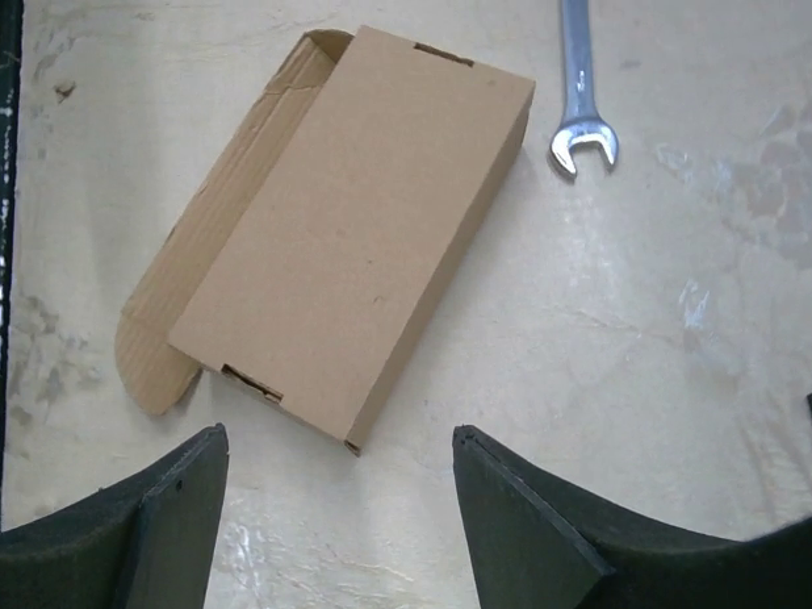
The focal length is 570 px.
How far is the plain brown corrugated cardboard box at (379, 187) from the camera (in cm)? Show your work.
Physical size ≈ 17.7 cm
Edge pixels: (262, 395), (454, 57)
Apparent size = sqrt((454 - 262)^2 + (395 - 57)^2) = 389 px
Depth = focal length * physical size / apparent size = 570 * 17.7 / 389 = 25.9 cm
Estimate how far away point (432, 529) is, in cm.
25.4
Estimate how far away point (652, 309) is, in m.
0.266
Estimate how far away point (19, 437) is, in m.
0.304
